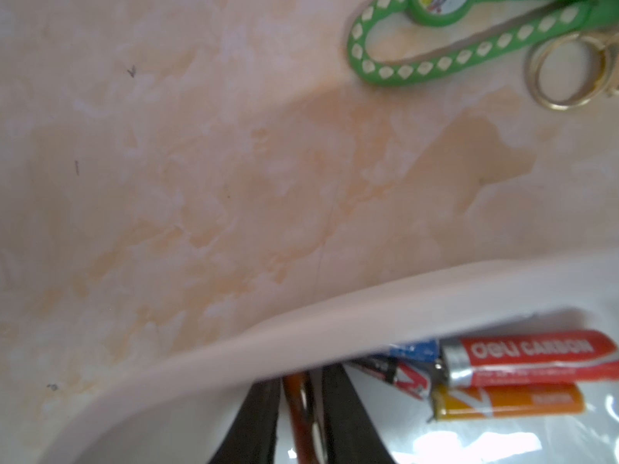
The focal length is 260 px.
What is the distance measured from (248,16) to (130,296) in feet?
0.41

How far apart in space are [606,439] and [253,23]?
7.51 inches

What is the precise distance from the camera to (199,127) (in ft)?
0.36

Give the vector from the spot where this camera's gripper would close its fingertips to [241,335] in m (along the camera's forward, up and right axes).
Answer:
(0.010, 0.010, -0.024)

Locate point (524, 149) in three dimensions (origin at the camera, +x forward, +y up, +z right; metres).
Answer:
(0.096, 0.028, 0.076)

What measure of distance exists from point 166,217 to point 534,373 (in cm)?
14.4

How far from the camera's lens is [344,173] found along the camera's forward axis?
10.2cm

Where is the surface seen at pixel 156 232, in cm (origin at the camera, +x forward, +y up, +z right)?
(11.1, 0.0, -6.7)

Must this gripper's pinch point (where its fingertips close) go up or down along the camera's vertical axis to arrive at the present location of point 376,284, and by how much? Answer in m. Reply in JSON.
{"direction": "up", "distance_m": 0.031}

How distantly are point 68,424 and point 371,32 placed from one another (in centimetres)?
20.5

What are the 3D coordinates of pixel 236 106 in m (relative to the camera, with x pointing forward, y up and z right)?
(0.107, 0.049, -0.031)

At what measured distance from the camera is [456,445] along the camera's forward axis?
0.317 ft

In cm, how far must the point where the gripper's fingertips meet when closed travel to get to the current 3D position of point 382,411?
3.4

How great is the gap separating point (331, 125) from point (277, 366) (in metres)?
0.09

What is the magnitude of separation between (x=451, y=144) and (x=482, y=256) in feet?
0.13

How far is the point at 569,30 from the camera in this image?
0.298 ft

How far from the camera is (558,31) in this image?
9.1 cm

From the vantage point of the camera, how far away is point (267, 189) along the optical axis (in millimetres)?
106

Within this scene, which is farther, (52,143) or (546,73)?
(52,143)

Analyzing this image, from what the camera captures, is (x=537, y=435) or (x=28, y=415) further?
(x=28, y=415)

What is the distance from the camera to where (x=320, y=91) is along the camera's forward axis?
10.3 centimetres

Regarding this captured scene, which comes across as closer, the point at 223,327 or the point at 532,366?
the point at 532,366

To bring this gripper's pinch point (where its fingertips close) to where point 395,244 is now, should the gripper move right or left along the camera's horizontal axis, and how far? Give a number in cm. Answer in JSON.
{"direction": "right", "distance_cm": 3.6}

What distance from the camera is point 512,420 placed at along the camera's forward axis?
9.4 cm

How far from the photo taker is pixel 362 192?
10.2 cm
